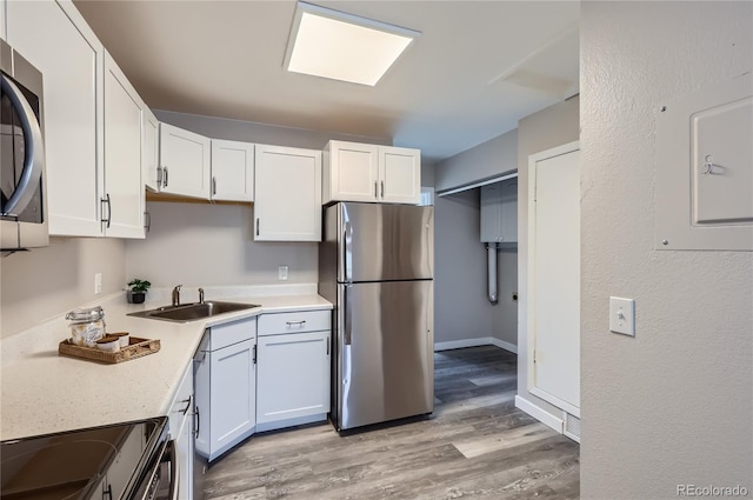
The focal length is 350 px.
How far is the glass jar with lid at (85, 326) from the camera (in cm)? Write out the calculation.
Endpoints: (90, 306), (90, 347)
True size ≈ 15.8 cm
Size in the image = 347 - 306 = 41 px
Depth = focal length × true size / size in the image = 350 × 15.8 / 41 = 134.9 cm
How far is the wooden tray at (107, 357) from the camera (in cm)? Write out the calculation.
Endpoints: (58, 353), (160, 348)
True size ≈ 39.4 cm
Size in the image = √((160 - 58)² + (353 - 348)²) = 102 px
Depth = focal length × true size / size in the image = 350 × 39.4 / 102 = 135.2 cm
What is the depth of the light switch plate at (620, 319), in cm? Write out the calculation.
Endpoints: (622, 297), (622, 334)
True size ≈ 11.8 cm
Size in the image = 334 - 297 = 37 px
Depth = focal length × true size / size in the image = 350 × 11.8 / 37 = 111.6 cm
